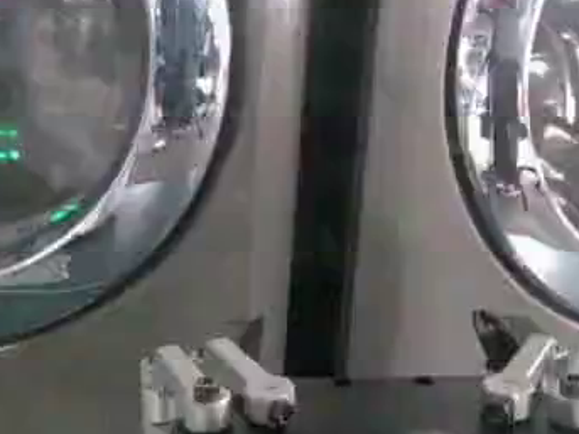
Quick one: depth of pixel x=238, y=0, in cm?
About 52.5 cm.

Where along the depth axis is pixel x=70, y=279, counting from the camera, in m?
About 0.556 m.

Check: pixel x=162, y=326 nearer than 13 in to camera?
No.

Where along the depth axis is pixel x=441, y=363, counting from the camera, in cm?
About 67.3 cm.

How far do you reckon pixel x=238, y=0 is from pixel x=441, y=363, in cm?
About 47.7 cm.

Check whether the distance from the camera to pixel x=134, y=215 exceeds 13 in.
Yes.

